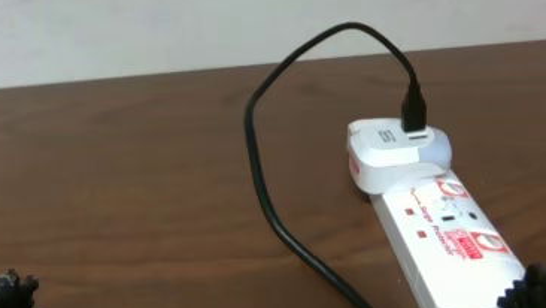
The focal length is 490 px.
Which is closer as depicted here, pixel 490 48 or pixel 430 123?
pixel 430 123

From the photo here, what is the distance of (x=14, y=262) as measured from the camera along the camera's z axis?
34.2 cm

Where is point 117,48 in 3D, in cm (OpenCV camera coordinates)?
(-19.3, -13.0, 59.0)

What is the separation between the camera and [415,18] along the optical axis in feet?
2.012

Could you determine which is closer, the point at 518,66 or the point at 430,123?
the point at 430,123

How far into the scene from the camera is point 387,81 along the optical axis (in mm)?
548

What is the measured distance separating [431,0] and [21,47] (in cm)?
50.9

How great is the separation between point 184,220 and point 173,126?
0.149 m

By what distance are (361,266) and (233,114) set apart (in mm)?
239

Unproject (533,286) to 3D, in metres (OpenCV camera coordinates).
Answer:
(0.048, 0.024, 0.091)

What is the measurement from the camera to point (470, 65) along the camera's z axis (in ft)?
1.907

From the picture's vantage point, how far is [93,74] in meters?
0.605

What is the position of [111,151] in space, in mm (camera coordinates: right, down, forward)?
(-155, -2, 460)

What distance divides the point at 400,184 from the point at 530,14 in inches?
16.63

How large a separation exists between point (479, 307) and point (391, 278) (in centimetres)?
5.8

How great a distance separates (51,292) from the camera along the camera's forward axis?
31.7cm

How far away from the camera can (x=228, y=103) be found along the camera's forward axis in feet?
1.727

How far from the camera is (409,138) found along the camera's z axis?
346mm

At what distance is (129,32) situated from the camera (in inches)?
22.86

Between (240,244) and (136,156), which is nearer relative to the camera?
(240,244)

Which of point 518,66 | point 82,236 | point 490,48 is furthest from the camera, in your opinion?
point 490,48

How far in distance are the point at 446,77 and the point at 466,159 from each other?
0.166 metres

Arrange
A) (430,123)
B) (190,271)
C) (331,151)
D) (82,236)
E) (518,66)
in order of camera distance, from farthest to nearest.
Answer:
(518,66) > (430,123) > (331,151) > (82,236) > (190,271)
